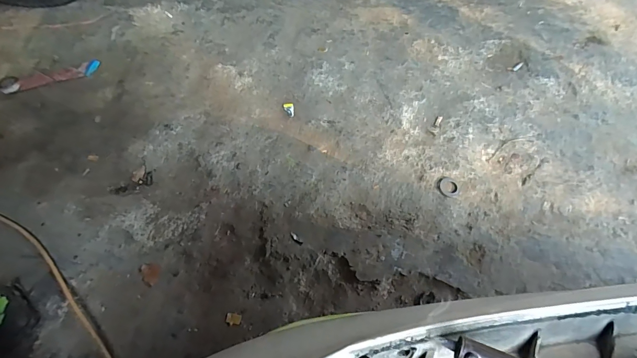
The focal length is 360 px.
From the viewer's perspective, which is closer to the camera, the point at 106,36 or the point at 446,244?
the point at 446,244

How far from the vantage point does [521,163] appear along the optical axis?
77.0cm

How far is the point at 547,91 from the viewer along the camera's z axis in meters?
0.882

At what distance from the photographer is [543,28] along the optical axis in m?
0.986

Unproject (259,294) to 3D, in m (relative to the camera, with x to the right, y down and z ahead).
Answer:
(-0.111, 0.215, 0.663)

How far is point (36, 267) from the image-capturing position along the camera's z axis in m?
0.673

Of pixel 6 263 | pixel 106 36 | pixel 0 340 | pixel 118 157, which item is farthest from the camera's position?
pixel 106 36

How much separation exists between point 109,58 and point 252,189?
0.653 metres

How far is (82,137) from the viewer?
874 millimetres

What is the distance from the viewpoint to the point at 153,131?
0.872 meters

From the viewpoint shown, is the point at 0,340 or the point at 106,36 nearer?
the point at 0,340

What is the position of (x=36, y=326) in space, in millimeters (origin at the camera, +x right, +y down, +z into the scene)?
(-493, 259, 623)

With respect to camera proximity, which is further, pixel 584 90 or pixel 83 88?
pixel 83 88

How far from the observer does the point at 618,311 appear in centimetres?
19.1

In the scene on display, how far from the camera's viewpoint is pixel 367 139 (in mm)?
829

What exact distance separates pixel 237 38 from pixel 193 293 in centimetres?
72.9

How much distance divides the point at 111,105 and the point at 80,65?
178mm

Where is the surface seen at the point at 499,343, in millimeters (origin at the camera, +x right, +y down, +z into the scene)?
(88, 80, 173)

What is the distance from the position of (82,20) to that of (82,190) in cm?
62.5

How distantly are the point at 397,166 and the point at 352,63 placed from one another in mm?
344

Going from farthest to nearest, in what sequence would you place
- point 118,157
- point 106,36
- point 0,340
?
1. point 106,36
2. point 118,157
3. point 0,340

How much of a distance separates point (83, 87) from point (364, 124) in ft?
2.493

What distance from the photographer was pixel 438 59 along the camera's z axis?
959 millimetres
